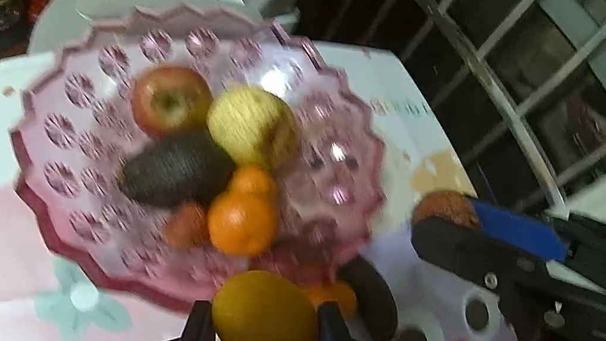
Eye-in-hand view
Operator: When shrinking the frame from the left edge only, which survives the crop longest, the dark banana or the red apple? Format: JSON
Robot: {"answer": "the dark banana"}
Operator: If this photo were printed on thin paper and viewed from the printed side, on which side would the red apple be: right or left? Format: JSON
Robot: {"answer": "left"}
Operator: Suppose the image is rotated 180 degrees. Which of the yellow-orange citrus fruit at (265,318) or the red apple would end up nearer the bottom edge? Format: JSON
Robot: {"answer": "the red apple"}
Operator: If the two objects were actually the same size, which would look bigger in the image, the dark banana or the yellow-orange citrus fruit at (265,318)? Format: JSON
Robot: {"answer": "the yellow-orange citrus fruit"}
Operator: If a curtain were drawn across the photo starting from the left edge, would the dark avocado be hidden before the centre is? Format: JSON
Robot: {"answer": "yes"}
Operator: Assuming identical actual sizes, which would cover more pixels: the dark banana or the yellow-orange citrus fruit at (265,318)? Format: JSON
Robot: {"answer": "the yellow-orange citrus fruit"}
